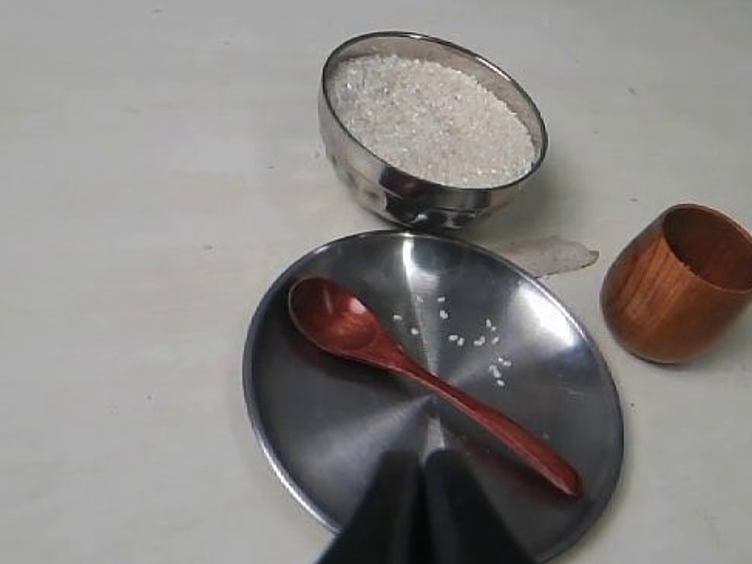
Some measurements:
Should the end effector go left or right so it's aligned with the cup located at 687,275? The cup located at 687,275? right.
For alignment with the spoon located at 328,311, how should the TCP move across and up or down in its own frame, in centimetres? Shift 4.7 cm to the left and 7.1 cm down.
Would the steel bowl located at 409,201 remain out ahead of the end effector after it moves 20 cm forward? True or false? true
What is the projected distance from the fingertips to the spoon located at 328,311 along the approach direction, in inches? 10.8 in forward.
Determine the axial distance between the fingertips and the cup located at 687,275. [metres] Close to 0.294 m.
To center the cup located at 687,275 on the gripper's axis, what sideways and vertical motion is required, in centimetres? To center the cup located at 687,275 on the tool axis, the gripper moves 14.8 cm to the right and 5.8 cm down.
